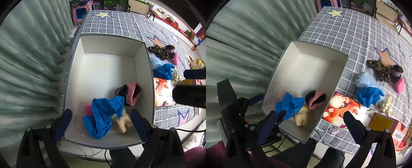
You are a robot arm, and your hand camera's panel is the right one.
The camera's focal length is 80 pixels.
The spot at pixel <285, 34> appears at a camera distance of 656 mm.
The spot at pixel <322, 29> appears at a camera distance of 312 mm.
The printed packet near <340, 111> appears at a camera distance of 205 mm.
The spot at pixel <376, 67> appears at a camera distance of 205 mm.
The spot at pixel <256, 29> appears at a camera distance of 378 mm.
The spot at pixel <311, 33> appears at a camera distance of 326 mm.
